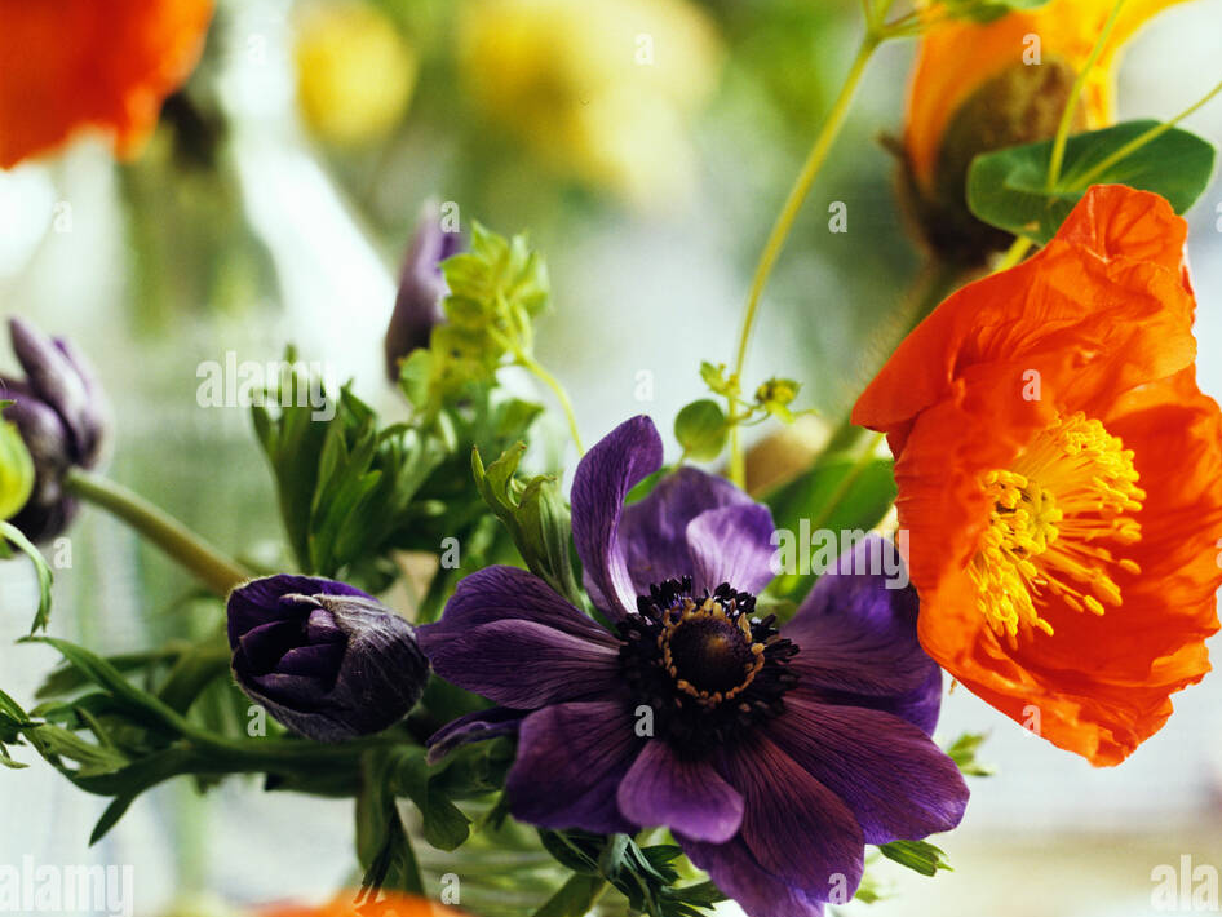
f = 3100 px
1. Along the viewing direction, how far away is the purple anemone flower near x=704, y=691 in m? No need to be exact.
0.39
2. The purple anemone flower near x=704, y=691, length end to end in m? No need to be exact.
0.07
